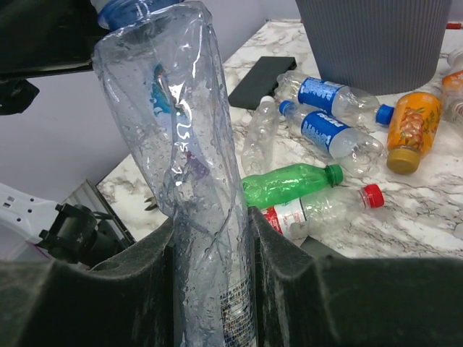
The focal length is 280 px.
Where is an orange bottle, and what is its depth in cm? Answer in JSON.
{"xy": [414, 126], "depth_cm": 38.5}
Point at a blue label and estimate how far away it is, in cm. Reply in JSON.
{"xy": [320, 128], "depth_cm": 45.5}
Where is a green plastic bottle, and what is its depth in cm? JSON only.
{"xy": [277, 187], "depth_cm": 42.8}
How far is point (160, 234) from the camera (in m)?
0.105
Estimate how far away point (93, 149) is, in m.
0.744
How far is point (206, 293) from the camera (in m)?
0.106
